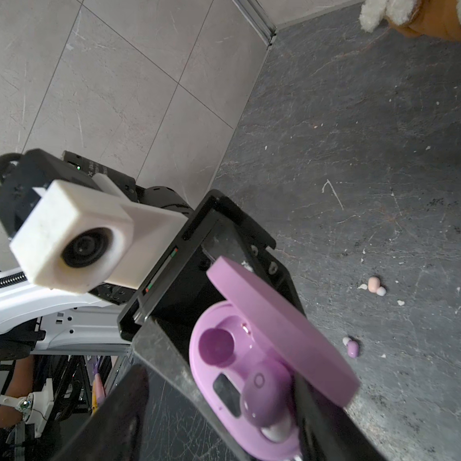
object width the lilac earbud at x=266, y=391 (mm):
17
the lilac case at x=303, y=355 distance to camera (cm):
8
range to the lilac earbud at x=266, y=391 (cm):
9
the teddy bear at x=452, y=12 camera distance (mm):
356
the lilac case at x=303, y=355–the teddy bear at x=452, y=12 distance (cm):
50
